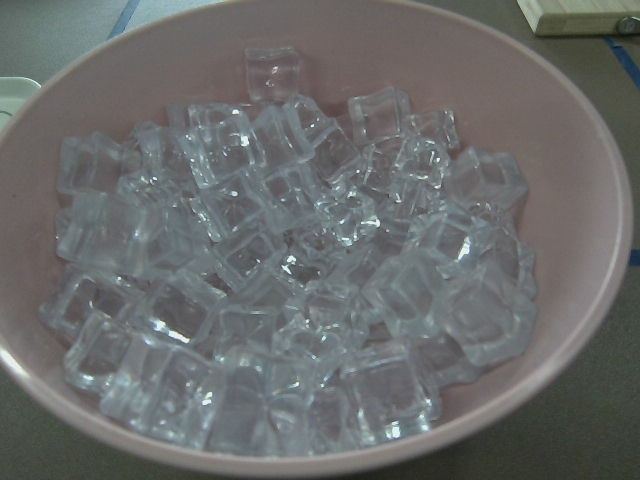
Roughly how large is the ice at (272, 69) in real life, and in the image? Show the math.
Real size ~ 2.3 cm
Endpoints: (271, 48), (274, 100)
Size in the image = sqrt((274 - 271)**2 + (100 - 48)**2) = 52 px
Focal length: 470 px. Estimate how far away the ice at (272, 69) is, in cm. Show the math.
Distance = focal length * real size / size in the image = 470 * 2.3 / 52 = 20.8 cm
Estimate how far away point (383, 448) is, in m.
0.093
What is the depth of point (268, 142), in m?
0.194
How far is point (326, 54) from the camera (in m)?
0.220
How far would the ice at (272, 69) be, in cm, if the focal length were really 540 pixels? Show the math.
Distance = focal length * real size / size in the image = 540 * 2.3 / 52 = 23.9 cm
